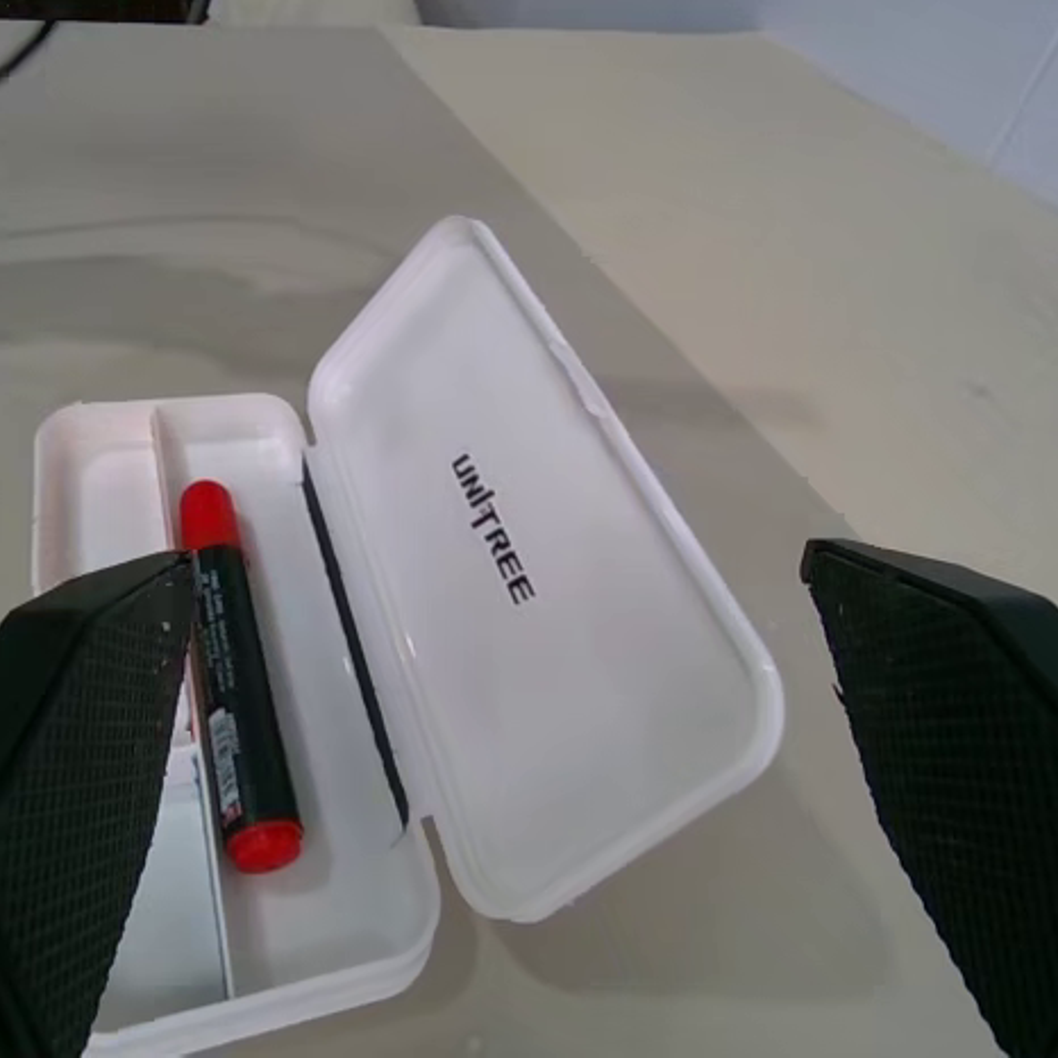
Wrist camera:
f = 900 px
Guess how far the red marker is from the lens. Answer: 215 mm
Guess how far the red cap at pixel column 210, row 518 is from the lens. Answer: 278 mm
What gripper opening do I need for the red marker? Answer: 18 mm
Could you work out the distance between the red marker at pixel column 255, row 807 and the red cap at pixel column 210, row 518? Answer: 97 mm
